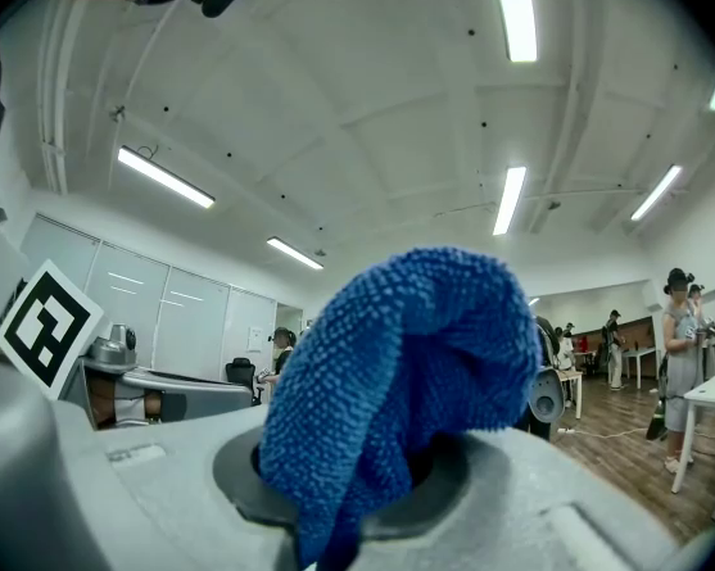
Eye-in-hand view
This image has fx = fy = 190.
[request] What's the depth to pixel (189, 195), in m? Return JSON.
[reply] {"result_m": 1.58}
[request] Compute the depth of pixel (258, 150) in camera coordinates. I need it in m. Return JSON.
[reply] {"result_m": 2.05}
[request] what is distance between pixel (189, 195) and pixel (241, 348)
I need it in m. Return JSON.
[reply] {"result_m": 2.59}
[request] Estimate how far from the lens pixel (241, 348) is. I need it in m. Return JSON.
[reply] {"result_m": 3.04}
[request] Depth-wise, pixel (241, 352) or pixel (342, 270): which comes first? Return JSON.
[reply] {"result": "pixel (241, 352)"}
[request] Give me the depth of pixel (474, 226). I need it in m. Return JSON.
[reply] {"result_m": 3.31}
